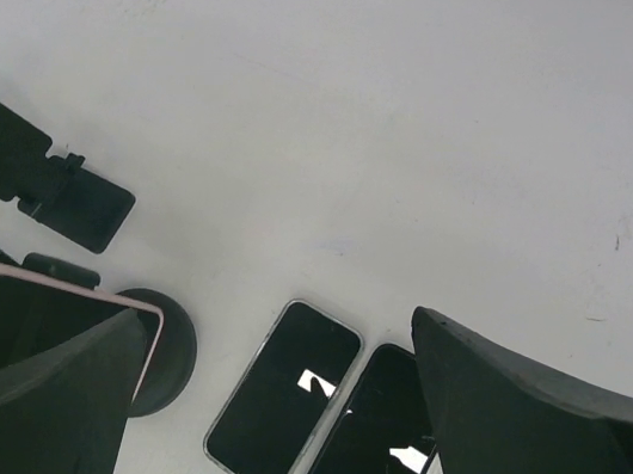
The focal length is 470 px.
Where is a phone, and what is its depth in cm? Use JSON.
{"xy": [265, 424], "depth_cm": 37.4}
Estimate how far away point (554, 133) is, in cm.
41.6
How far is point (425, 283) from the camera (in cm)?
39.5
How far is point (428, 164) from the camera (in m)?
0.426
